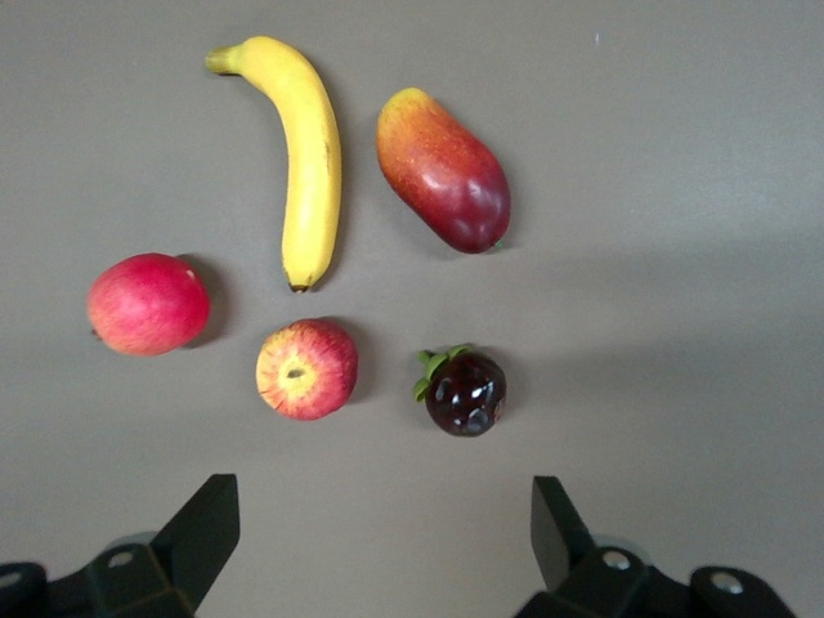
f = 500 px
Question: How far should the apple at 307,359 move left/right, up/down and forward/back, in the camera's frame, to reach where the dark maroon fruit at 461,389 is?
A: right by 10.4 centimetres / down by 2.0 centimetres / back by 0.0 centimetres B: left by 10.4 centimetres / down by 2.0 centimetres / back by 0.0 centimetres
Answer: A

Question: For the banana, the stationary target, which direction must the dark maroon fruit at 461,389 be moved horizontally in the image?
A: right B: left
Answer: B

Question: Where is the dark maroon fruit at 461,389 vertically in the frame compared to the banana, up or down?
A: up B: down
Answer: B

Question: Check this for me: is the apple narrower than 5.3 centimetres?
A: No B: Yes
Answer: A

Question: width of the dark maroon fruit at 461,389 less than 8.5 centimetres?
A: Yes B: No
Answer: A

